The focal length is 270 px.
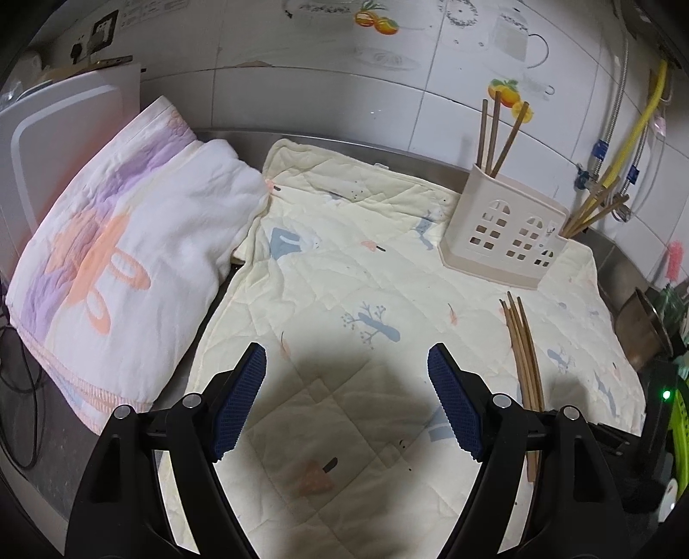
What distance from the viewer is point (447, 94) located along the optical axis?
316 millimetres

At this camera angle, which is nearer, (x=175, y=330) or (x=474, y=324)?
(x=175, y=330)

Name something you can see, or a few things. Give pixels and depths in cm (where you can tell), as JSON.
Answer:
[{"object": "white board", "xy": [51, 128]}, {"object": "yellow hose", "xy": [646, 115]}, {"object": "metal pot", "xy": [641, 326]}, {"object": "bare mat", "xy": [344, 257], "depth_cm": 32.4}, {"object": "chopsticks", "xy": [522, 344], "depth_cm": 26.5}, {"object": "folded white towel", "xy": [120, 249], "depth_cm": 16.7}]

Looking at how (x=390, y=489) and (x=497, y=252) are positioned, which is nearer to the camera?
(x=390, y=489)

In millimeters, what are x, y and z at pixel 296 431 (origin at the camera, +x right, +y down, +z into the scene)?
(-37, 112, 167)

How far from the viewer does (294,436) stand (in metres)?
0.164

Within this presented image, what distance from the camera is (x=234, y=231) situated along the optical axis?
0.878 feet

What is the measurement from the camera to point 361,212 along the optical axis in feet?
1.308

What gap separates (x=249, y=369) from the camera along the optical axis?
9.4cm

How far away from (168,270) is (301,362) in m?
0.140

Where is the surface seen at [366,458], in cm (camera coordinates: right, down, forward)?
(1.4, 13.1, 16.0)

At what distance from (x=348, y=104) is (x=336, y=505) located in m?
0.466

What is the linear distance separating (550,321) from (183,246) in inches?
18.99

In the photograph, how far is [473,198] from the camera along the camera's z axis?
0.296 m

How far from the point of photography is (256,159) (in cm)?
36.6

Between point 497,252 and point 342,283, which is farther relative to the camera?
point 497,252

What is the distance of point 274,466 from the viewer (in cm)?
14.3

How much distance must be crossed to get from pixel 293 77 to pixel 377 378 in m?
0.411
